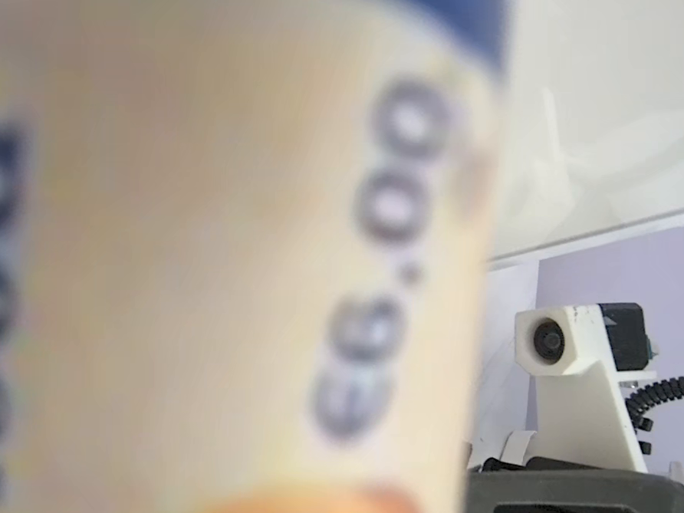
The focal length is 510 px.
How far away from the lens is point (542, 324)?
0.968ft

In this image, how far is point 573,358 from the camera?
0.275 meters

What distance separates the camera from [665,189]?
0.852 feet

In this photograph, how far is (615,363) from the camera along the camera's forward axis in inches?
11.17

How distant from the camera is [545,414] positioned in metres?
0.289

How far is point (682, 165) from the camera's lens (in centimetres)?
25.3

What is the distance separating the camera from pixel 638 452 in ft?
0.881

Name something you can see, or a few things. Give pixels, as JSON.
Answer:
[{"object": "curled menu", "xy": [162, 271]}]
